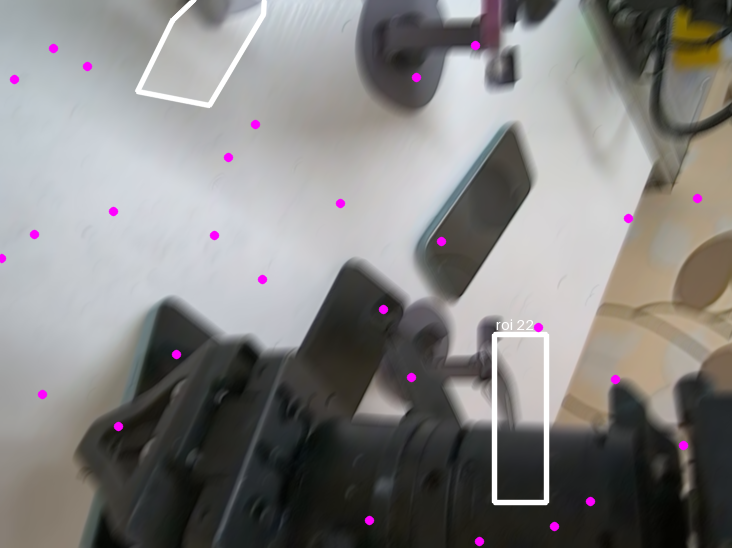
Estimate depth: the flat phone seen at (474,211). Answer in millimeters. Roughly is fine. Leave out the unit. 421
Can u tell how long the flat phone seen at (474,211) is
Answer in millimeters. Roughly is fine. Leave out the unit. 148
